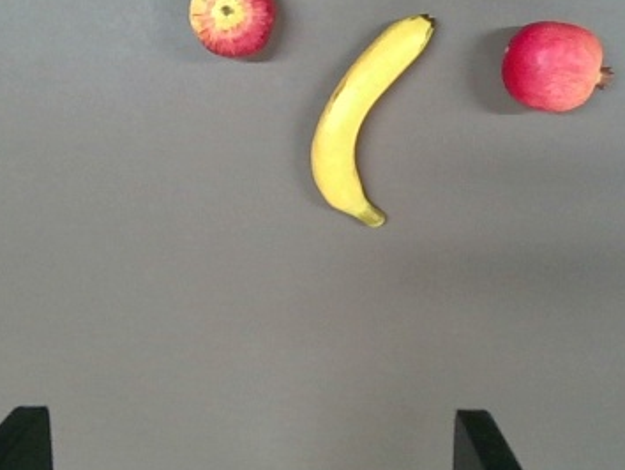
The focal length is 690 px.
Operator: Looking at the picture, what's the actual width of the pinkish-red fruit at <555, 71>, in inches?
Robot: I'd say 3.6 inches.
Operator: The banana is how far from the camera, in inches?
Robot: I'd estimate 23.0 inches.
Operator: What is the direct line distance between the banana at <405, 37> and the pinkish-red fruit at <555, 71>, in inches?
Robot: Approximately 4.9 inches.
